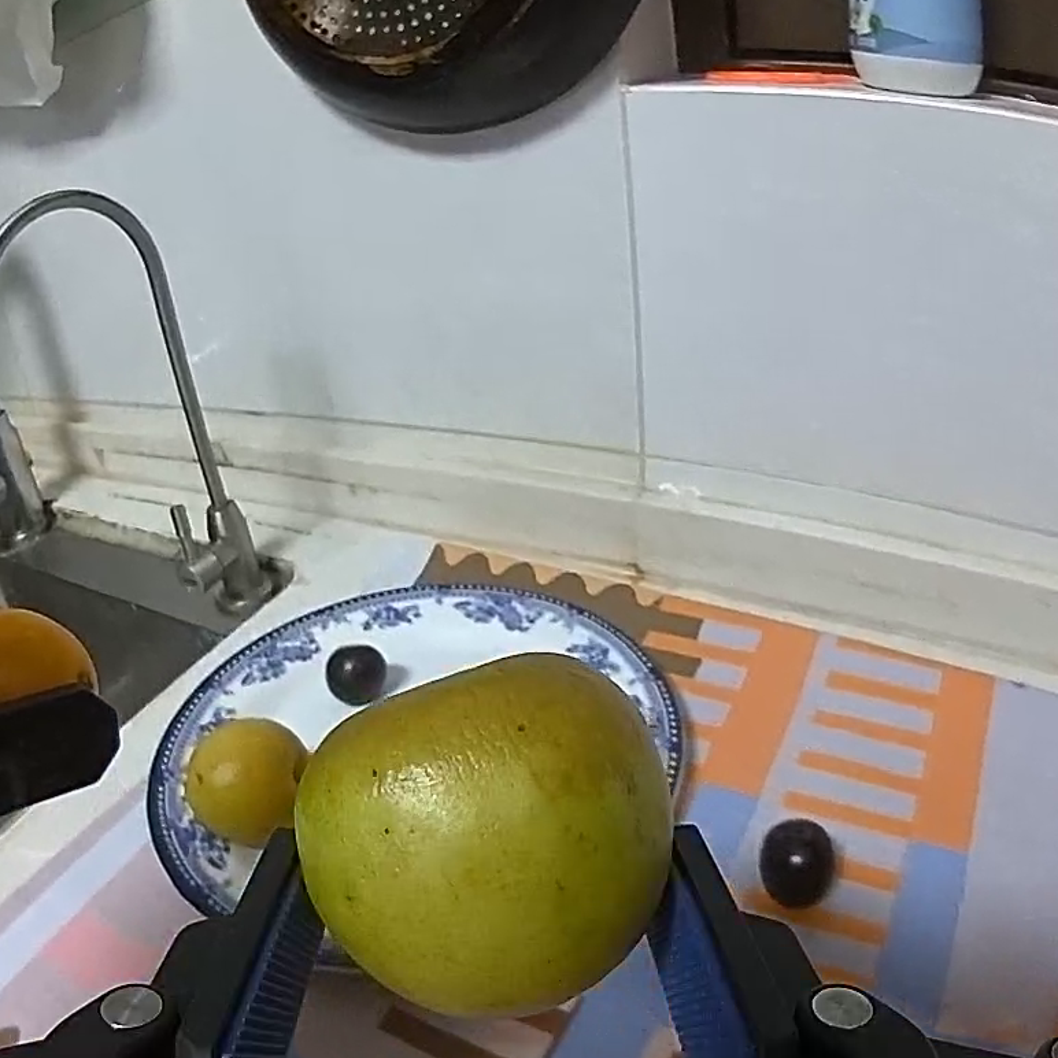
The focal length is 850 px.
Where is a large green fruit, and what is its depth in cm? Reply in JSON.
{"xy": [483, 822], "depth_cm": 8.9}
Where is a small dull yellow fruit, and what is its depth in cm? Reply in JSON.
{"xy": [239, 779], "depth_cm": 29.1}
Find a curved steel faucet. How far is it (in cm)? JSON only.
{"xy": [224, 569], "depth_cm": 47.4}
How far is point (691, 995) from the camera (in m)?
0.092
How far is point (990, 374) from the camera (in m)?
0.307
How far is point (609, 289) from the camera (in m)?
0.380
